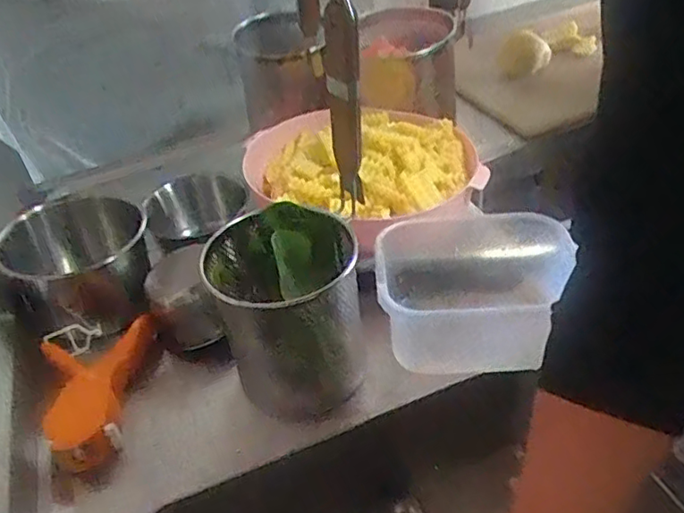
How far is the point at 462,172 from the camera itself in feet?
2.256

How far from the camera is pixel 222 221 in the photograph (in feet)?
2.654

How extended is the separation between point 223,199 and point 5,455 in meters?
0.379

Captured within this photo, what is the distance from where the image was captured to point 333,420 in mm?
561

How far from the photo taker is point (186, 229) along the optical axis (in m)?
0.776

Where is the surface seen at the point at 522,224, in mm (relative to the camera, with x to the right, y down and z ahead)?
(188, -33, 614)

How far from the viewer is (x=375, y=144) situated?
67.5 cm

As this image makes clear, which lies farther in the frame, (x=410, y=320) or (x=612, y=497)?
(x=410, y=320)

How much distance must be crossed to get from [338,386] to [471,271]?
7.85 inches

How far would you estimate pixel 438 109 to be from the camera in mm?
838

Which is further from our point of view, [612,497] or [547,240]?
[547,240]

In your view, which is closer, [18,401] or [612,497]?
[612,497]

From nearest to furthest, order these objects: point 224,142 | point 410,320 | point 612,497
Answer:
point 612,497 < point 410,320 < point 224,142

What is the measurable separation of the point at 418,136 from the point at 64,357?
1.524 feet

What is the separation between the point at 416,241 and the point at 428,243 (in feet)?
0.052

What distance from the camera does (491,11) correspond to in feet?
4.052

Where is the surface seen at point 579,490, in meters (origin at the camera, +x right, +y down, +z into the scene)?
(0.147, 0.144, 0.364)

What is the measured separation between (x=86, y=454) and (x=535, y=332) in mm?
417

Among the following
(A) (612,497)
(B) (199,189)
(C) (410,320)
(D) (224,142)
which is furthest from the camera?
(D) (224,142)

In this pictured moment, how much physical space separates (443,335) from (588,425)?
0.592 feet

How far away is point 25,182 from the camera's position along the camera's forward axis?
928 millimetres

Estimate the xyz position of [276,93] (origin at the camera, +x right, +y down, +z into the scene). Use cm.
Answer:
(-9.7, -24.3, 87.9)

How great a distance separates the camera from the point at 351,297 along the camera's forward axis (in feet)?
1.712
